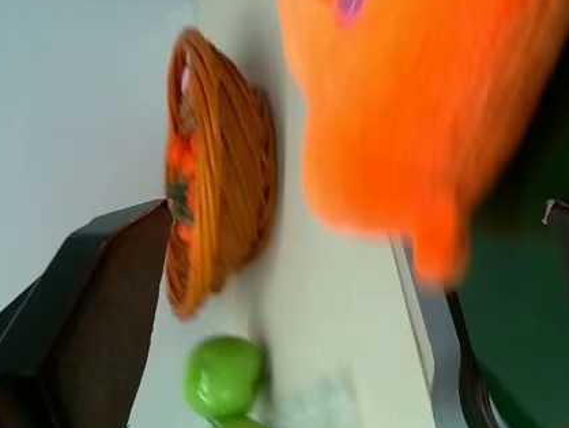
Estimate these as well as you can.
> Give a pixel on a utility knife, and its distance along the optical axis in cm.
I don't see a utility knife.
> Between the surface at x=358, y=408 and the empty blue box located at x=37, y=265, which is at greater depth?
I can't find the empty blue box in this picture.
